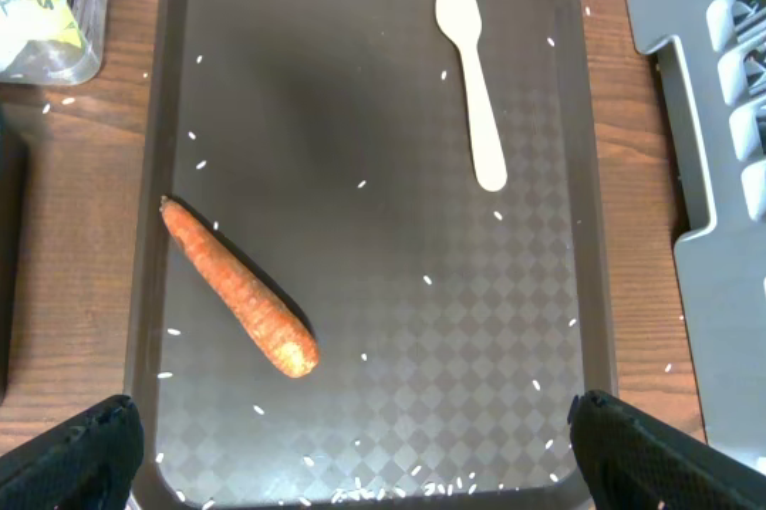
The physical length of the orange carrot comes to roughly 5.2 inches.
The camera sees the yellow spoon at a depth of 12.8 inches.
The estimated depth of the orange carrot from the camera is 10.0 inches.
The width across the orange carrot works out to 0.8 inches.
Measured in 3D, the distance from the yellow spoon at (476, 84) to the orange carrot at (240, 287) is 8.5 inches.
